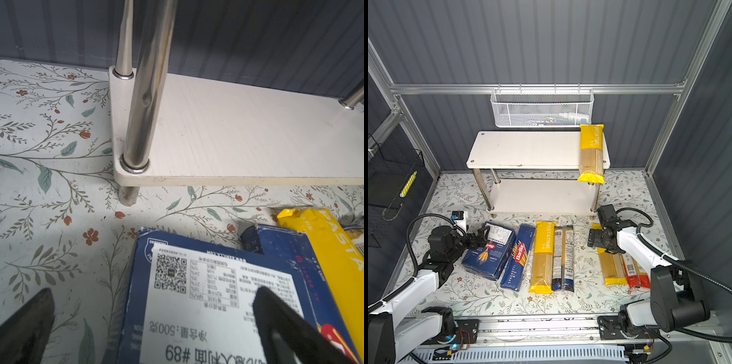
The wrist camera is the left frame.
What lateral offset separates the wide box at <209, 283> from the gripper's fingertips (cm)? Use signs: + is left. -4.0
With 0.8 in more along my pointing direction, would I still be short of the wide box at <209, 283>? Yes.
